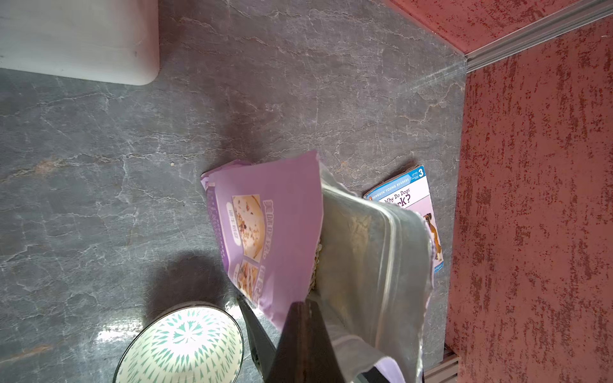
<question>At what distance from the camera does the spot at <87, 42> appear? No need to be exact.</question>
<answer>16 cm</answer>
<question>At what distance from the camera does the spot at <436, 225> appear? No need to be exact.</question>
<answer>50 cm</answer>
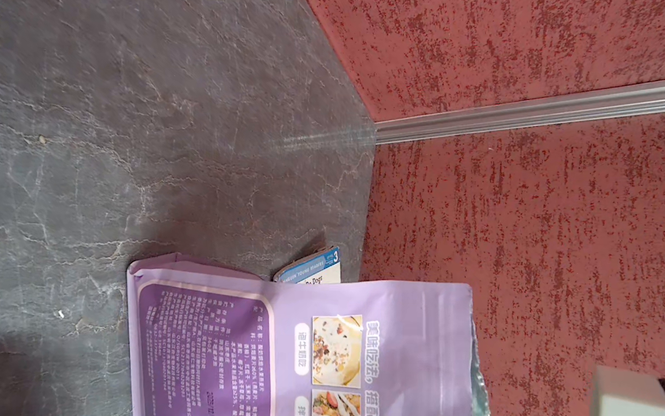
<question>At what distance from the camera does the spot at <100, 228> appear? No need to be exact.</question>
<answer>23 cm</answer>
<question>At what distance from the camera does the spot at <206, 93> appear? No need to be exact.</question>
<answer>34 cm</answer>
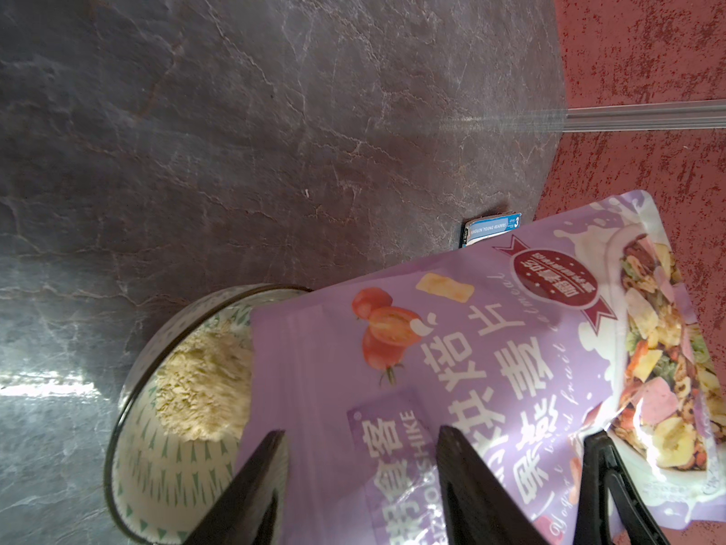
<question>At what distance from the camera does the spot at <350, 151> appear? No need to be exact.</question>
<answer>23 cm</answer>
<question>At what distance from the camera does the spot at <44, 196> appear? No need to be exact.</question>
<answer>12 cm</answer>
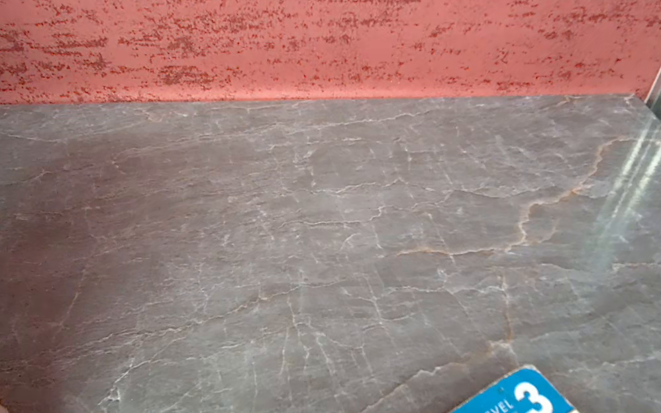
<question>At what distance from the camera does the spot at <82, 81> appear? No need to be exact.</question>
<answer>45 cm</answer>
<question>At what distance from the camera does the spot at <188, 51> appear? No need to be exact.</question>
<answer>43 cm</answer>
